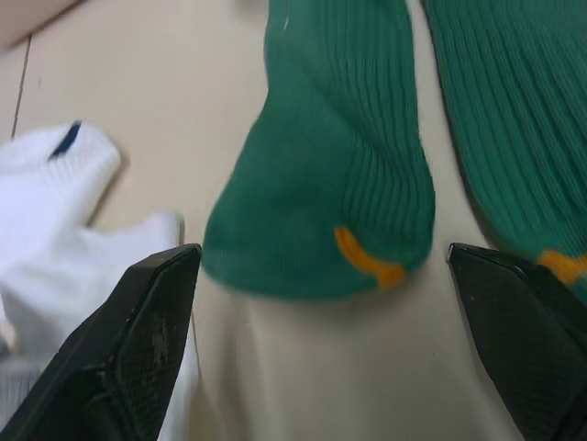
- point-to-point distance the spot at (x=431, y=54)–the spot at (x=82, y=259) (cm): 16.6
- point-to-point distance the spot at (x=158, y=407)–the spot at (x=15, y=210) (cm): 17.3
- point-to-point distance the spot at (x=476, y=290)–the spot at (x=283, y=125) (cm): 7.8
- depth excess of the spot at (x=15, y=210) over the spot at (x=283, y=125) (cm): 6.2
